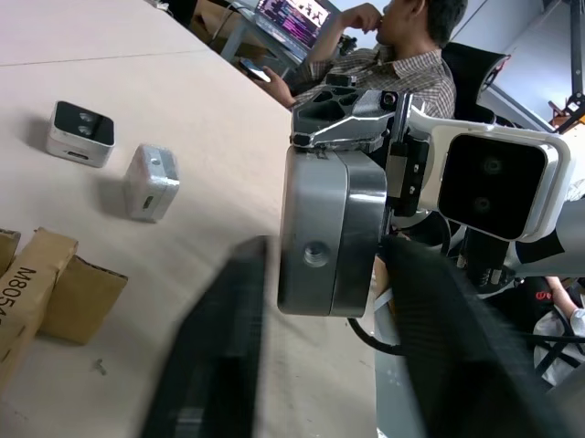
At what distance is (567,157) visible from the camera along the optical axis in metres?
0.13

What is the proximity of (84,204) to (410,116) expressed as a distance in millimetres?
207

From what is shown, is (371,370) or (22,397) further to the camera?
(371,370)

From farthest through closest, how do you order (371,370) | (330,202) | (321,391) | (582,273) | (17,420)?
(371,370) > (321,391) > (582,273) > (17,420) > (330,202)

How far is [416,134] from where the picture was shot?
0.16m

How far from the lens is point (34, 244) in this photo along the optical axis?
15.3 cm

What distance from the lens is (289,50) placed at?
4.492 feet

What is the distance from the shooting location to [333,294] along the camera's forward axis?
0.10 meters

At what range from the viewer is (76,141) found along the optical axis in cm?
25.0

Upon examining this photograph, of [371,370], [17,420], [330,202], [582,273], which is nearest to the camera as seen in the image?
[330,202]

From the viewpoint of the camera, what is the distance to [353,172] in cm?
10.0

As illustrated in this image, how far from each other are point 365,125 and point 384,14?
106.3 cm

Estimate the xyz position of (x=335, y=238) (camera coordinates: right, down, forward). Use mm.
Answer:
(11, 5, 96)

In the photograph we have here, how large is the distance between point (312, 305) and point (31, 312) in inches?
4.29

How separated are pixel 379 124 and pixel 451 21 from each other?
1.02m

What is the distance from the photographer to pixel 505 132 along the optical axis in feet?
0.48

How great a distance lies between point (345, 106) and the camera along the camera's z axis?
0.13 metres

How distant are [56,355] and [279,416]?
123mm

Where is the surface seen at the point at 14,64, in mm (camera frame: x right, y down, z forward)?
(-226, -128, 290)

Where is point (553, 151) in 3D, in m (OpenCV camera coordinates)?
(0.096, -0.025, 0.131)

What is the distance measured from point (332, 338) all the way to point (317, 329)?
0.049 feet

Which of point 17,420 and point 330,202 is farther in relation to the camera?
point 17,420

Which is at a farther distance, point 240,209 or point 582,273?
point 240,209
